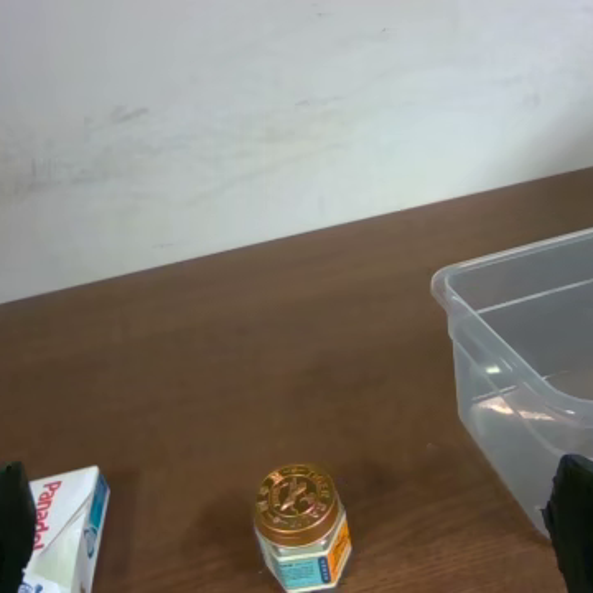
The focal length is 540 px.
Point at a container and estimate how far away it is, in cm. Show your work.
Position in the image: (300, 513)
Edge pixels: (258, 535), (345, 520)
Size in the image = √((345 − 258)² + (535 − 520)²) = 88 px
Physical size ≈ 4.0 cm
Depth = focal length × physical size / size in the image = 540 × 4.0 / 88 = 24.5 cm
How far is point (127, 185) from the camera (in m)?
0.578
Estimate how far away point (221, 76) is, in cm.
54.8
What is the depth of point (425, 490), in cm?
29.5
